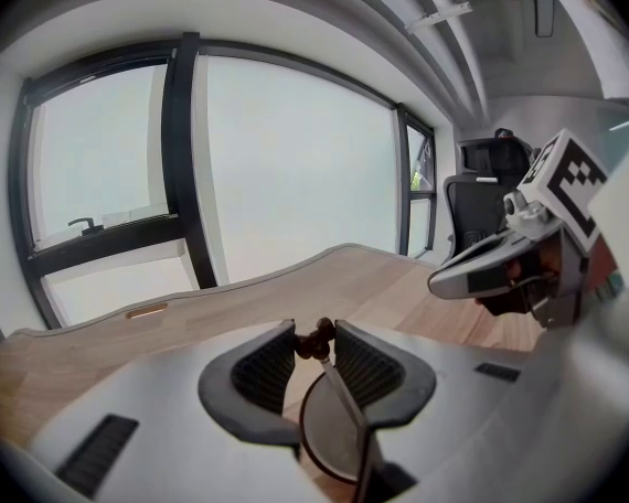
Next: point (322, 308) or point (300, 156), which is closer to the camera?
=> point (322, 308)
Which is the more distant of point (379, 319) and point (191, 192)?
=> point (191, 192)
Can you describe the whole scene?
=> A wide-angle view looks past a gripper with two dark, textured jaws toward a wooden table, with a small brown knobbed part between the jaws and a dark round object just below. Large dark-framed windows with pale panes fill the wall behind the table. On the right are a black office chair and another gripper-like device carrying a white cube with black-and-white marker patterns.
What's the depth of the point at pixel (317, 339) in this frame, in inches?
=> ~4.0 in
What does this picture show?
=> A robot gripper's two dark jaws are around a small brown knobbed part above a wooden table, in a room with large windows.
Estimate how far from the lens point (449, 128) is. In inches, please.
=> ~56.4 in
